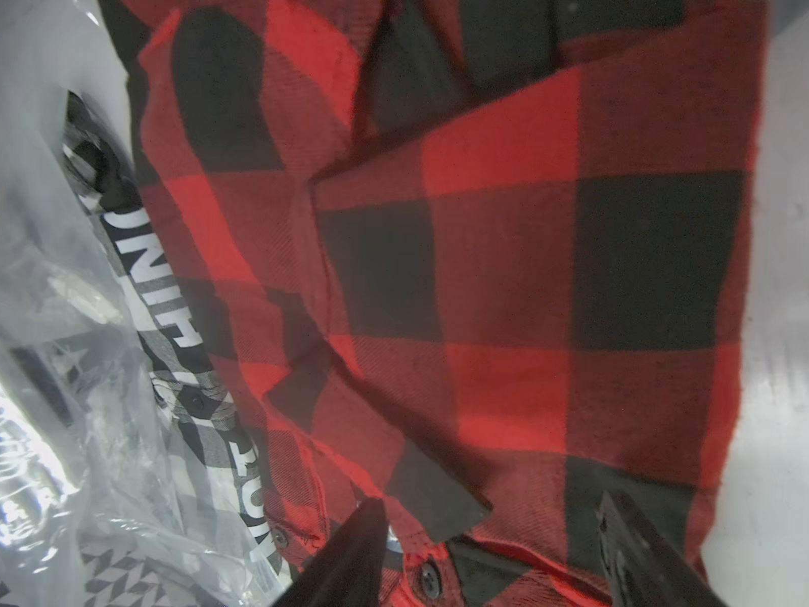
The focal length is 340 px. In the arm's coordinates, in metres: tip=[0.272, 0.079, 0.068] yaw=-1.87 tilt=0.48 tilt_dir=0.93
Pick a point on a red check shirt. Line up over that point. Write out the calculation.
Red check shirt: pixel (513, 262)
Spot straight below the gripper: (507, 434)
Offset right in the picture ~ 0.000 m
Offset up in the picture ~ 0.059 m
Picture right, in the arm's axes = (cos(yaw), sin(yaw)) = (cos(-1.87), sin(-1.87)) = (-0.295, -0.956)
Picture up, in the arm's axes = (-sin(yaw), cos(yaw)) = (0.956, -0.295)
Move = offset right * picture right + offset up * picture up = 0.000 * (-0.295, -0.956) + 0.059 * (0.956, -0.295) = (0.056, -0.017) m
Goal = tip + move = (0.272, 0.079) + (0.056, -0.017) = (0.328, 0.062) m
Distance to move = sqrt(0.056**2 + (-0.017)**2) = 0.059 m
Already lined up (within 0.02 m)? 0.059 >= 0.02, so no
